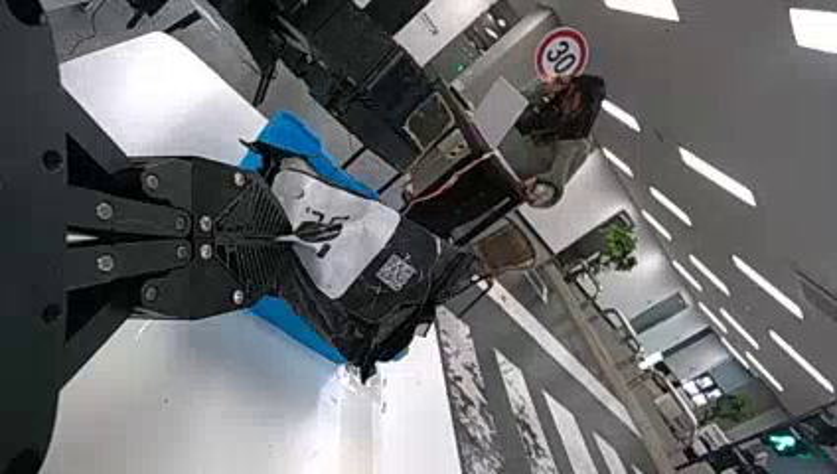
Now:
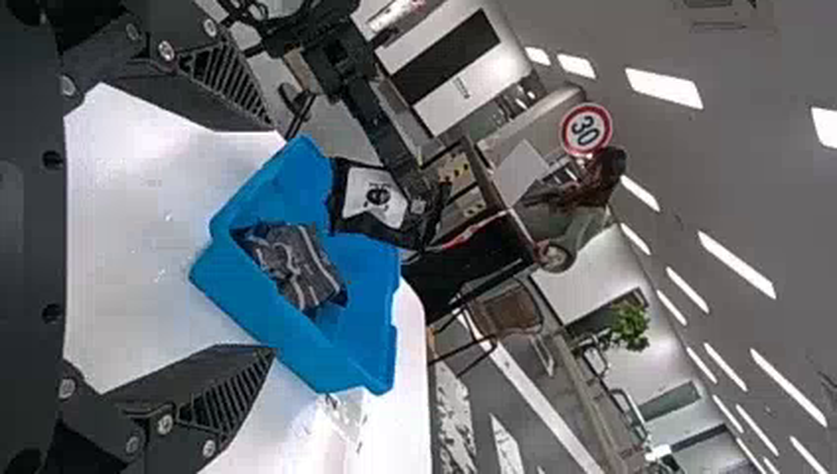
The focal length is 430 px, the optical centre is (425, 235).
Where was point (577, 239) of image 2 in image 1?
[563, 173]
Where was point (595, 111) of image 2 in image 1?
[569, 36]
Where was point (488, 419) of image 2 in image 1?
[492, 353]
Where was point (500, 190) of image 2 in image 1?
[482, 131]
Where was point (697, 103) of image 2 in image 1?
[673, 15]
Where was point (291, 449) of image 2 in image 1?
[323, 420]
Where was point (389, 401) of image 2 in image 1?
[407, 364]
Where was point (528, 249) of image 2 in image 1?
[515, 188]
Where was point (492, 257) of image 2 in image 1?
[480, 200]
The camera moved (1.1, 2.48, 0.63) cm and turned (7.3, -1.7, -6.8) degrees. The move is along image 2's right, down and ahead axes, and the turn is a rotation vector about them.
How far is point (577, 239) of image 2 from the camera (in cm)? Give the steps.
Match in image 1: (563, 173)
Lens distortion: small
Without the rotation = (563, 173) rotated by (-7.3, 1.7, 6.8) degrees = (579, 245)
Disparity in y = 245 - 239 = 6 px, too small to triangulate
Estimated depth ≈ 196.3 cm
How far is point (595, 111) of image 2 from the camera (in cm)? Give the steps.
Match in image 1: (569, 36)
Lens distortion: small
Without the rotation = (569, 36) rotated by (-7.3, 1.7, 6.8) degrees = (595, 115)
Disparity in y = 115 - 111 = 4 px, too small to triangulate
Estimated depth ≈ 351.9 cm
